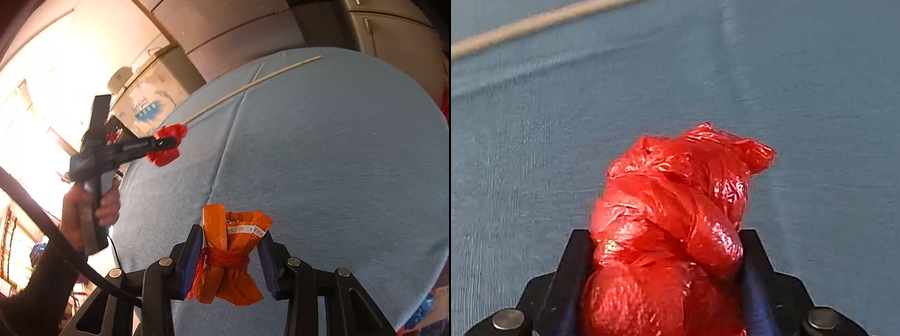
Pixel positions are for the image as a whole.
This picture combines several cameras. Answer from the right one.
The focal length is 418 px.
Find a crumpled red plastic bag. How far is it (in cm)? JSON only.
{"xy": [666, 278], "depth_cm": 9.2}
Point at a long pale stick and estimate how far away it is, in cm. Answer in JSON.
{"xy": [605, 2], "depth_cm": 31.9}
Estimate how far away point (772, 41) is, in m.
0.30
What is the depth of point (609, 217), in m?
0.10
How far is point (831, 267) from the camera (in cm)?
19.9
